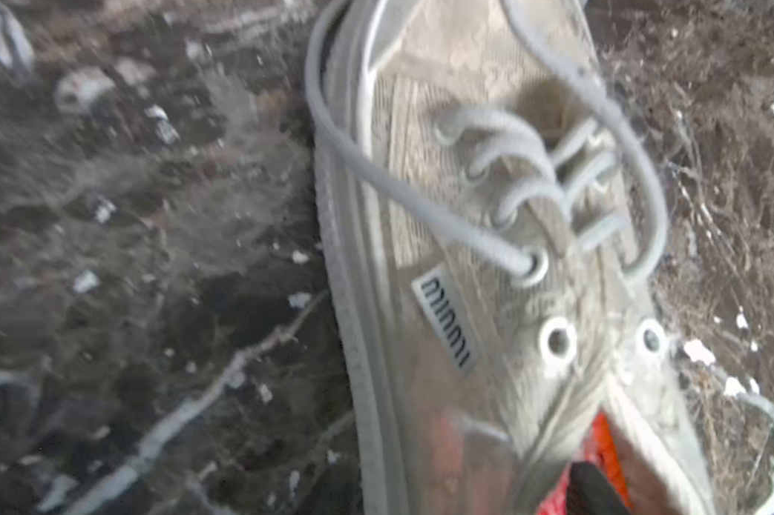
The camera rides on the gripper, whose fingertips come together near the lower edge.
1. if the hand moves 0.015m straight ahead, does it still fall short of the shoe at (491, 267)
Yes.
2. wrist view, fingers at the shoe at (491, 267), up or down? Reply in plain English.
Direction: up.
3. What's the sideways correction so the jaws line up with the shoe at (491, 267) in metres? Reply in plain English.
Something like 0.01m right.
